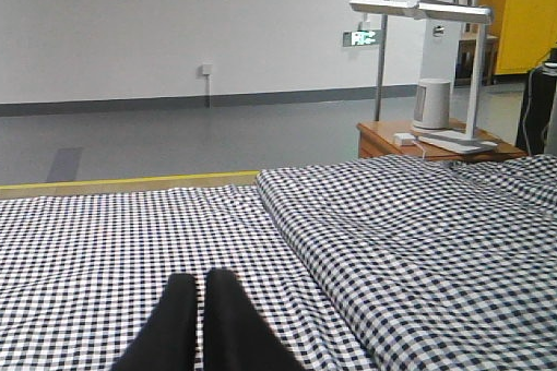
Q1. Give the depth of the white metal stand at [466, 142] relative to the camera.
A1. 1.810 meters.

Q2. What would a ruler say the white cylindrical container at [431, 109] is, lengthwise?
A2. 0.180 meters.

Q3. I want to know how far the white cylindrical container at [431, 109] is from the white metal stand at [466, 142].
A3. 0.201 meters.

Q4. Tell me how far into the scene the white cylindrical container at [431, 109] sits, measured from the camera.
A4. 1.957 meters.

